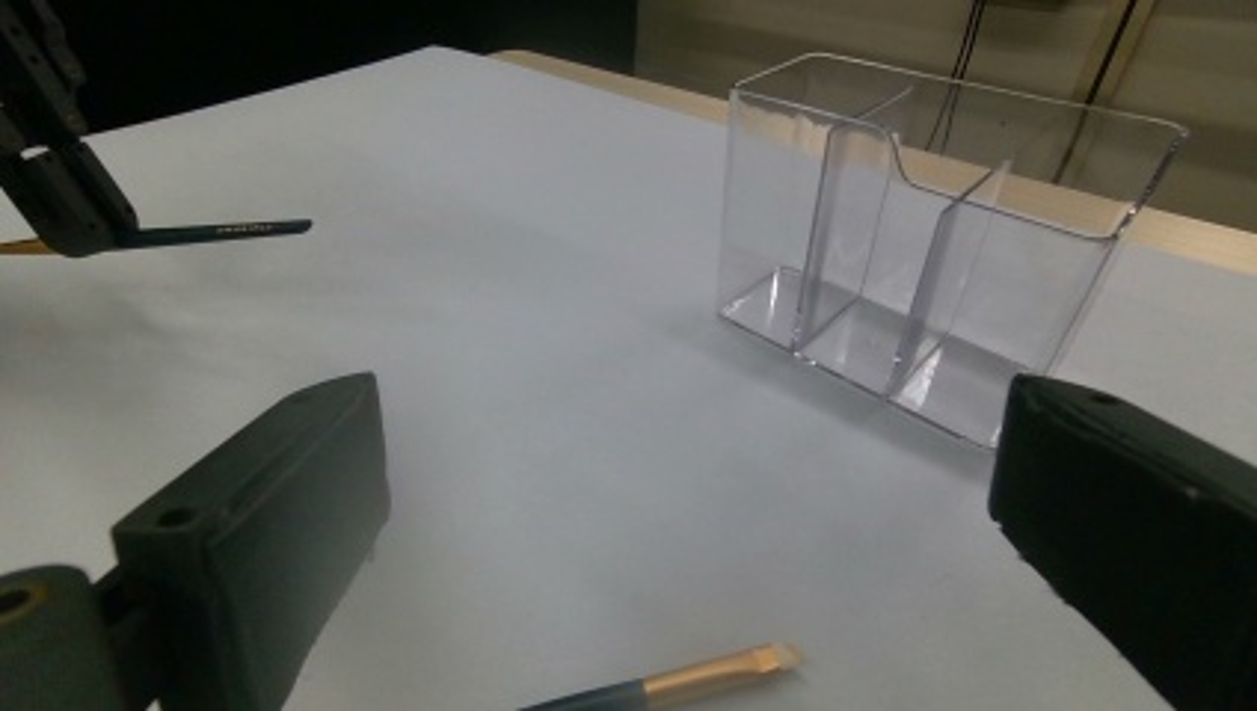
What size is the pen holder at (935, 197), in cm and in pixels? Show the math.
True size ≈ 12.7 cm
Opposite edges: (731, 115), (1093, 292)
Size in pixels = √((1093 - 731)² + (292 - 115)²) = 403 px
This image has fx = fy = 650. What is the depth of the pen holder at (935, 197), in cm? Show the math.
Depth = focal length × true size / size in pixels = 650 × 12.7 / 403 = 20.5 cm
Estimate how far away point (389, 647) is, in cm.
17.5
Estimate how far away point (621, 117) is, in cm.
49.2
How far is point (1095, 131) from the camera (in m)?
0.204
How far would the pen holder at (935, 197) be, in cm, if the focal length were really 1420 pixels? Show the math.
Depth = focal length × true size / size in pixels = 1420 × 12.7 / 403 = 44.7 cm
